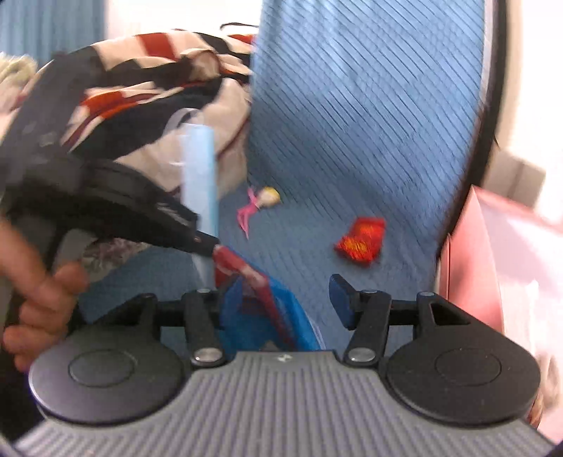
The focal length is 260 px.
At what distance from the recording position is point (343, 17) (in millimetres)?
285

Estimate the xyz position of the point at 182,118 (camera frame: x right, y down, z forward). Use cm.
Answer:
(-15.5, -15.3, 34.7)

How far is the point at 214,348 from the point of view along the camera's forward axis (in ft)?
0.195

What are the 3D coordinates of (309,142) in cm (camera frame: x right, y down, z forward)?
(3.7, -12.9, 41.4)

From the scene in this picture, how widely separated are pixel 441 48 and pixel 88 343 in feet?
1.329

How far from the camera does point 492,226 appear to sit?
0.913 feet

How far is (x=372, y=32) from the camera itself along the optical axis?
27.8cm

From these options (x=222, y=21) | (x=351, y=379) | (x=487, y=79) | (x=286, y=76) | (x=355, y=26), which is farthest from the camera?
(x=222, y=21)

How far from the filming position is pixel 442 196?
1.061ft

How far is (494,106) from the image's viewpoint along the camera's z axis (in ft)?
0.758

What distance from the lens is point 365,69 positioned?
310mm

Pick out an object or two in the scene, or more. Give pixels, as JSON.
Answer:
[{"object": "blue packet", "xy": [260, 309]}]

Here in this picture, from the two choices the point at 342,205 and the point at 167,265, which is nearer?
the point at 167,265

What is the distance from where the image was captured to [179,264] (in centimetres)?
32.2

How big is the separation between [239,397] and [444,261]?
14.70 inches

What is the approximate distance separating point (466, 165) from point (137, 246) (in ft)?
1.521

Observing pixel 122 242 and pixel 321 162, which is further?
pixel 321 162

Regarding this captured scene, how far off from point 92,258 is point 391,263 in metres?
0.402
